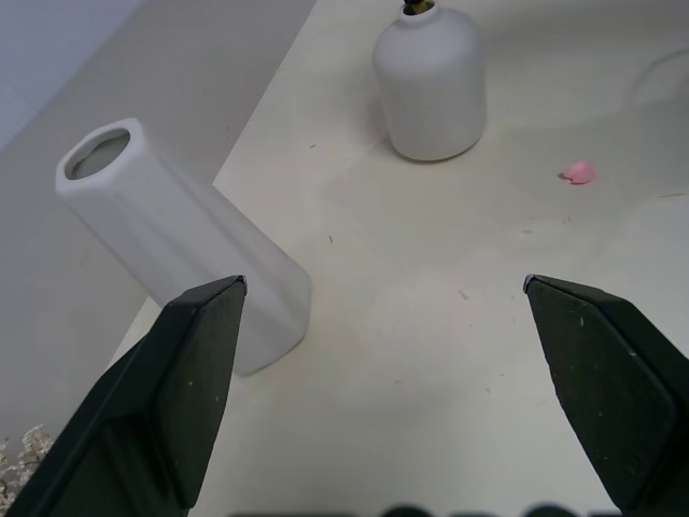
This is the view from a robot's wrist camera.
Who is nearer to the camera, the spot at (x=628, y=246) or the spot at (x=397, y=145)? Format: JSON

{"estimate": "spot at (x=628, y=246)"}

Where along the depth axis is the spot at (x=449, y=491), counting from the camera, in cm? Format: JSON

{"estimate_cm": 19.2}

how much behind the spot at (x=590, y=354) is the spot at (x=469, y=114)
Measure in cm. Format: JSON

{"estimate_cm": 21.2}

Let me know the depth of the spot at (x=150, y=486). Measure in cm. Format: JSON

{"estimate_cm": 6.4}

